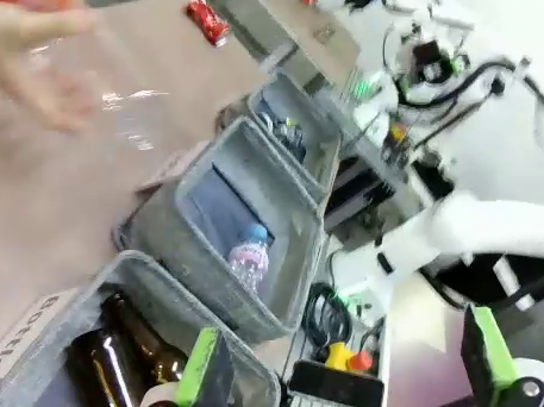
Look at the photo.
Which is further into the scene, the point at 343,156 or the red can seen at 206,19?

point at 343,156

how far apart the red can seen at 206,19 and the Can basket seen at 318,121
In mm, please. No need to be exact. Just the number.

350

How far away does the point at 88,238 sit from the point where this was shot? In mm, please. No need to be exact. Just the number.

454

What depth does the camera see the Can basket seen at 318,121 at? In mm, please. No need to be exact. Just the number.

985

